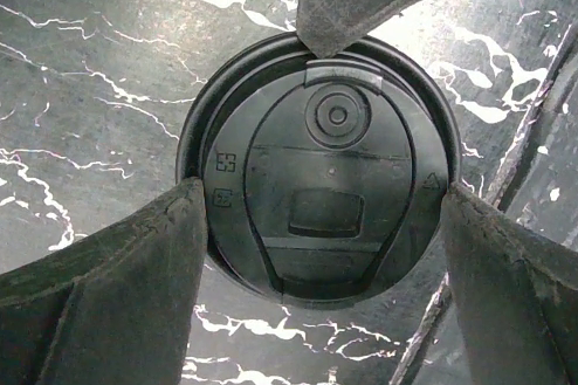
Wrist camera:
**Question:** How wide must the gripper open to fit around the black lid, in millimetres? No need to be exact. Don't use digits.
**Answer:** Eighty-one millimetres

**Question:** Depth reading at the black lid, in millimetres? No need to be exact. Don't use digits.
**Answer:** One hundred forty millimetres

